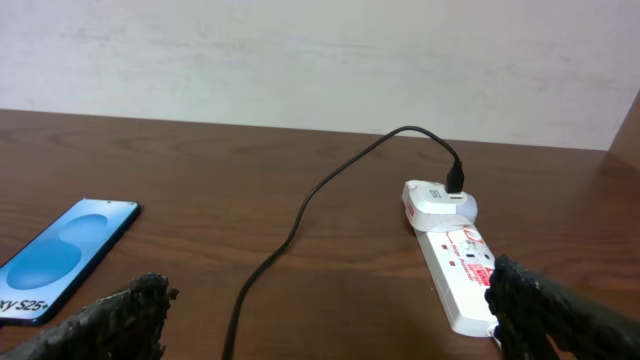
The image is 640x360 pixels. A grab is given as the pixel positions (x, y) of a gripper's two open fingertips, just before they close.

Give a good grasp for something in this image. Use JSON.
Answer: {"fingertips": [[417, 263], [499, 267]]}

